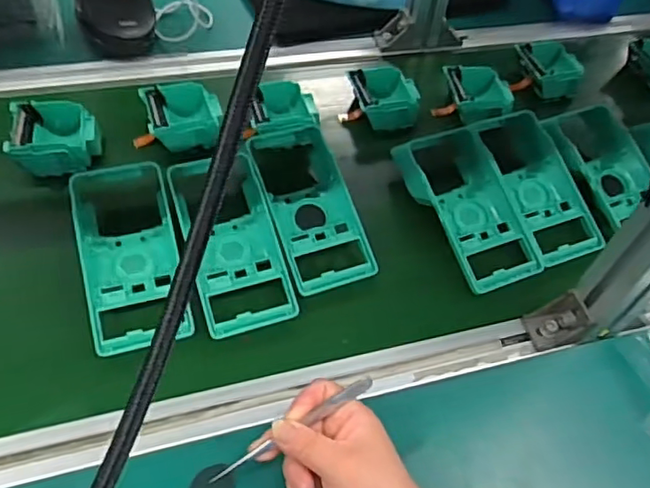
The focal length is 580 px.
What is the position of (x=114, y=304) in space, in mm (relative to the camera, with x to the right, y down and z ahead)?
(-178, 52, 493)

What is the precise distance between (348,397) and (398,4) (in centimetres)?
57.5

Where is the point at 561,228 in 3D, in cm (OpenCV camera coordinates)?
(24.5, -1.6, 59.1)

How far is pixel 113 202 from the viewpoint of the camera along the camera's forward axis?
57.4 cm

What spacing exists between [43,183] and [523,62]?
0.601 meters

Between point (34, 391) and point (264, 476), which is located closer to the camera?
point (264, 476)

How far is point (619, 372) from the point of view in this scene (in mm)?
498

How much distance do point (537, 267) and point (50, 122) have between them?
20.79 inches

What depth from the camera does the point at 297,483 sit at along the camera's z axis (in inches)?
14.96

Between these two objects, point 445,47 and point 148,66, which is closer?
point 148,66

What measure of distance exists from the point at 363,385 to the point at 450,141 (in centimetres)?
34.4

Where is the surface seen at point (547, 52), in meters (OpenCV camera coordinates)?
(0.304, -0.261, 0.781)

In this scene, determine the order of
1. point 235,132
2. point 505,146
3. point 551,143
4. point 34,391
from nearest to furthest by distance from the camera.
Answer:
1. point 235,132
2. point 34,391
3. point 551,143
4. point 505,146

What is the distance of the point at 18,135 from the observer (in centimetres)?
58.6

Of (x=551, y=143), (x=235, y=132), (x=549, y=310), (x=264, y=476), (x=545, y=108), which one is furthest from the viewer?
(x=545, y=108)

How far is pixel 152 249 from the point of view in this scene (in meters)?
0.536

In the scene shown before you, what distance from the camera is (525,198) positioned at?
608 millimetres

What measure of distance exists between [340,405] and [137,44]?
0.543 meters

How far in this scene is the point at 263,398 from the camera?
468 mm

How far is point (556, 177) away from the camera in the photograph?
0.621 meters

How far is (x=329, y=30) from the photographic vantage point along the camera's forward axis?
82.5cm

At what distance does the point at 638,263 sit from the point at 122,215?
0.468 m

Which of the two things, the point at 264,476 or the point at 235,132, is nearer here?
the point at 235,132
